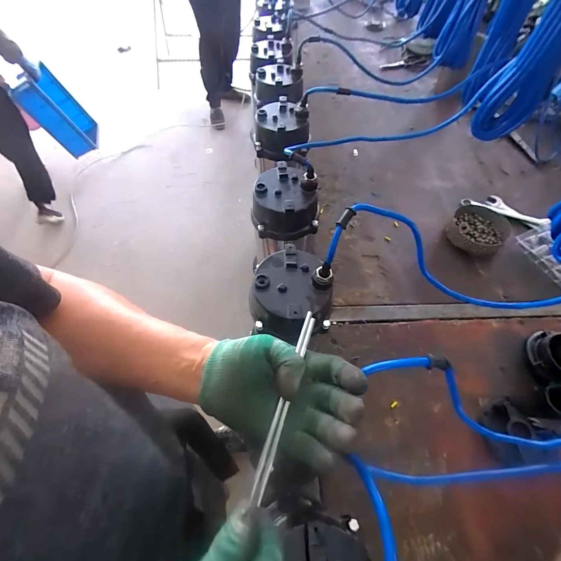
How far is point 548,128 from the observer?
94.5 centimetres

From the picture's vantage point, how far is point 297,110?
0.63 m

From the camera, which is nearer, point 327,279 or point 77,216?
point 327,279

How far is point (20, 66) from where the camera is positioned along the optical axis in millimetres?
1340

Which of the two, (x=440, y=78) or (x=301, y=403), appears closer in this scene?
(x=301, y=403)

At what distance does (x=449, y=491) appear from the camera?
52.2cm

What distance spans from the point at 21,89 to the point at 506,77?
1844 millimetres

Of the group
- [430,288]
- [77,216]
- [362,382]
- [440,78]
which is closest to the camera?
[362,382]

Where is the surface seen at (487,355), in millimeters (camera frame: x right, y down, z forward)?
(413, 149, 632)

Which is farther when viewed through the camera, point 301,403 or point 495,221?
point 495,221

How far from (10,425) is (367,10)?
1.68 metres

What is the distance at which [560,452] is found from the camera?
0.55 metres

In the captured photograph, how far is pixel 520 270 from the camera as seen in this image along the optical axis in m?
0.73

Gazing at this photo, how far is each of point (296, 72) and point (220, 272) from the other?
145.1 centimetres

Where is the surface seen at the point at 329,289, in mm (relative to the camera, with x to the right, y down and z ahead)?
(67, 12, 429)

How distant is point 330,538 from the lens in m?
0.28

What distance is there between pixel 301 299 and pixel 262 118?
419 millimetres

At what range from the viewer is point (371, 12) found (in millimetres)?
1308

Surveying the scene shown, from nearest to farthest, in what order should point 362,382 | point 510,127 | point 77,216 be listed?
point 362,382 → point 510,127 → point 77,216

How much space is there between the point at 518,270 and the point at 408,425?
17.91 inches

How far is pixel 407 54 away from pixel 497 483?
1316 mm

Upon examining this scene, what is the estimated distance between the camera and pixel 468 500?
514mm

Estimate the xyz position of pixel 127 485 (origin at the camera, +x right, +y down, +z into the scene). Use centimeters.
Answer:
(-11.0, 14.7, 22.7)
